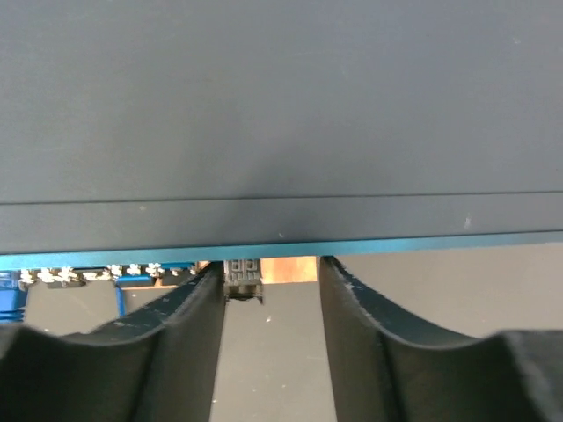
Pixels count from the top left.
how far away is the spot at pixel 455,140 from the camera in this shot 5.3 in
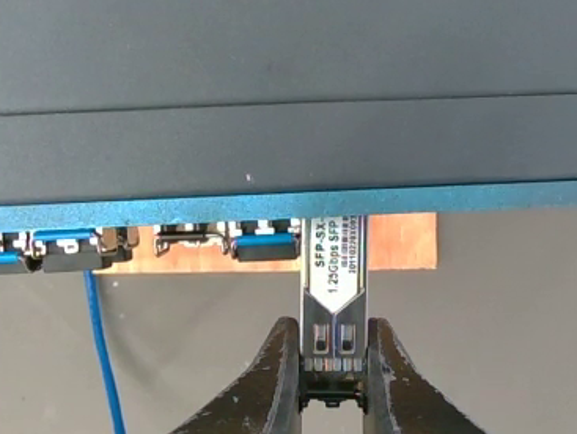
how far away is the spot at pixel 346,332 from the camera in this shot 4.9 in
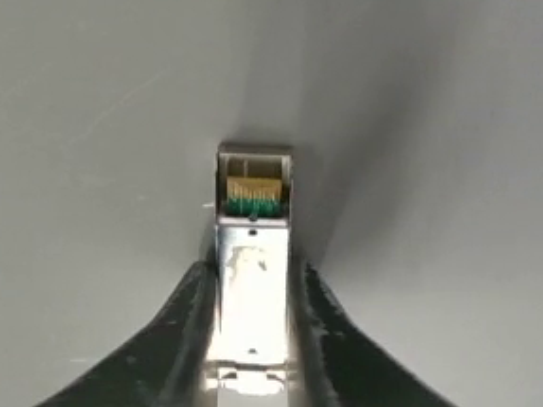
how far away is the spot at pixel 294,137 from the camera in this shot 5.1 in
